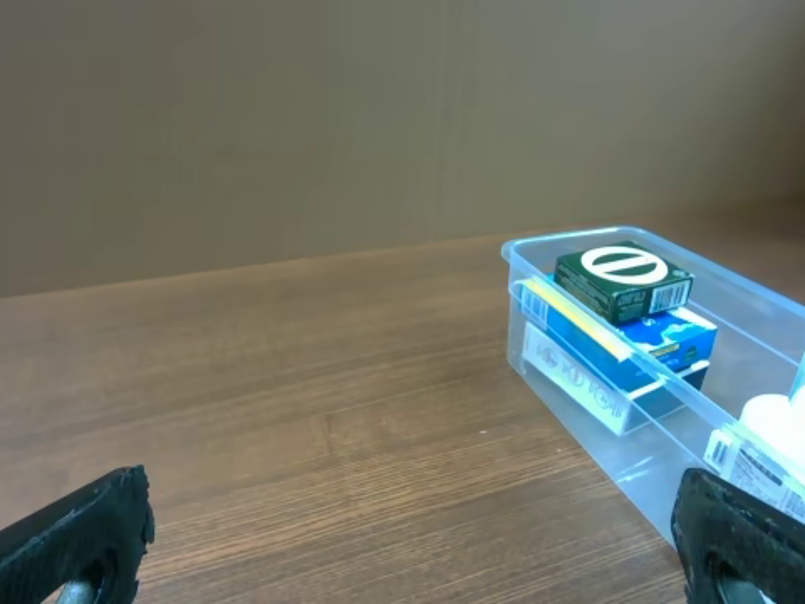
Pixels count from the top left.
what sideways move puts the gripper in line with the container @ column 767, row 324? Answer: 22.5 cm to the right
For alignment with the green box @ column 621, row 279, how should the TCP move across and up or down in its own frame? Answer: 13.3 cm to the right, 6.8 cm down
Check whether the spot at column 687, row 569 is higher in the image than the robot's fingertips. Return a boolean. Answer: false
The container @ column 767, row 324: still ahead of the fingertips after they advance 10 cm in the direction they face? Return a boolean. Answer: true
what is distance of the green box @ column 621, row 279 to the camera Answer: approximately 35.0 cm
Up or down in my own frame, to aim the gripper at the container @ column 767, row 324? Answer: down
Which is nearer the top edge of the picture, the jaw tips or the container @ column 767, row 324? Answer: the container @ column 767, row 324
